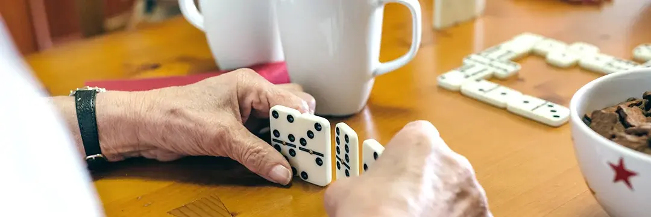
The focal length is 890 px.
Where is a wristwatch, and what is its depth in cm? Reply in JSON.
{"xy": [89, 125], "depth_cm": 66.9}
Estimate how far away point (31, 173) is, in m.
0.535
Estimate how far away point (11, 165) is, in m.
0.527
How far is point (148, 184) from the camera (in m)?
0.656
